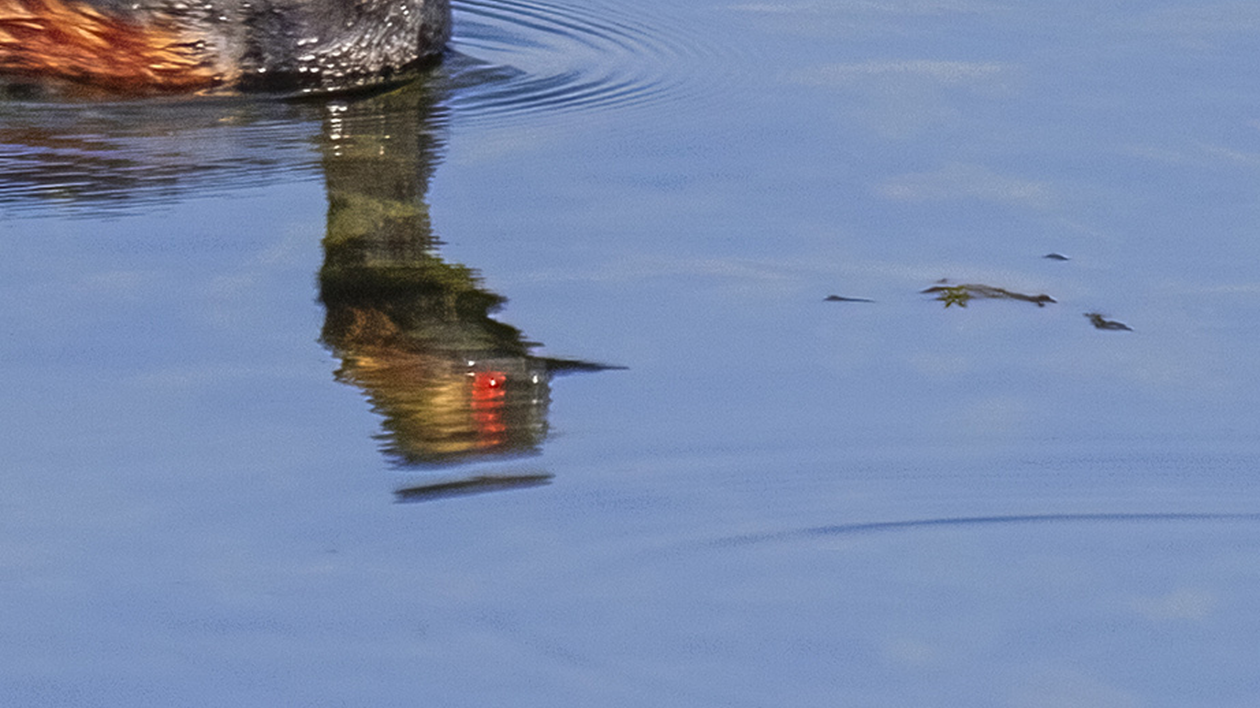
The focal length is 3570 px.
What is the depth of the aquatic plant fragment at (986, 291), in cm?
866.4
